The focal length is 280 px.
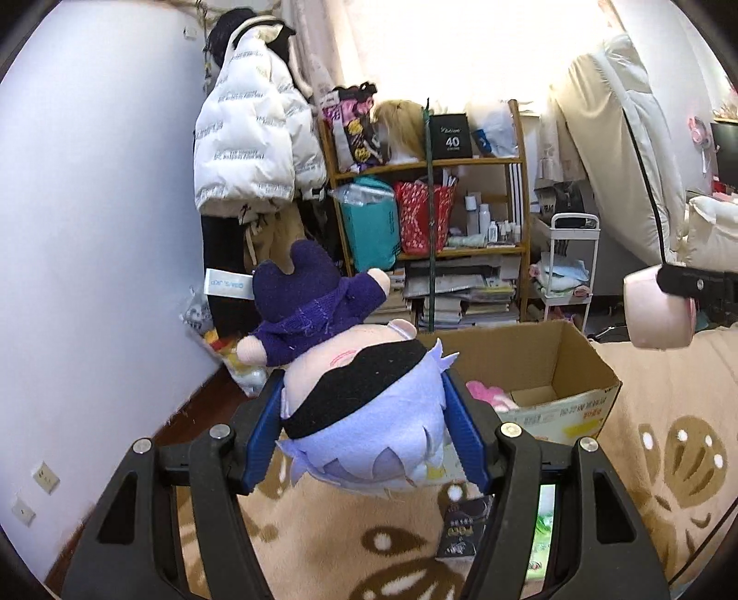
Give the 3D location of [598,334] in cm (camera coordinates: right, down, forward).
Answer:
(99.6, 14.5, 91.0)

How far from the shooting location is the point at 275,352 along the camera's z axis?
10.9cm

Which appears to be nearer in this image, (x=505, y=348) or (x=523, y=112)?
(x=505, y=348)

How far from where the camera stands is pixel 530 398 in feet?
1.077

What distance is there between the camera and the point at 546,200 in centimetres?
79.5

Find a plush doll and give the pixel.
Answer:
(350, 369)

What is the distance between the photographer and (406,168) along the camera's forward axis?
888mm

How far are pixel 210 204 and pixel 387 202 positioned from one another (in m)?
0.555

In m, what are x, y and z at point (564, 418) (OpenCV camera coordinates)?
(0.180, 0.106, 0.193)

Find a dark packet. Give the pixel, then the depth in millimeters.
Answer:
(461,530), 177 millimeters

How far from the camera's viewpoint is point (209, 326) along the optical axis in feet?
3.059

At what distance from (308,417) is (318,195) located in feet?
2.934

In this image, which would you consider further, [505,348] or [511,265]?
[511,265]

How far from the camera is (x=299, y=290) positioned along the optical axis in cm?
11.6

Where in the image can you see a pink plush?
[488, 396]

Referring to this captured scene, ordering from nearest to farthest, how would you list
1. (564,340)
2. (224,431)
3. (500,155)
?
(224,431) < (564,340) < (500,155)

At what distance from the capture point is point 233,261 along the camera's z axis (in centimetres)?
87.6

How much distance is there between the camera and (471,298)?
1.047 meters

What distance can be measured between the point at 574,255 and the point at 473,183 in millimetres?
527

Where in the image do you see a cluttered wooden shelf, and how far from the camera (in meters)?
(428, 207), 0.872 meters

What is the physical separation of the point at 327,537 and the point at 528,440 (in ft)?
0.848

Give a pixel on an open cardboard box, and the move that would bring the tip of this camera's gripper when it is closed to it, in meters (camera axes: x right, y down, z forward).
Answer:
(553,396), offset (0.264, 0.099, 0.188)
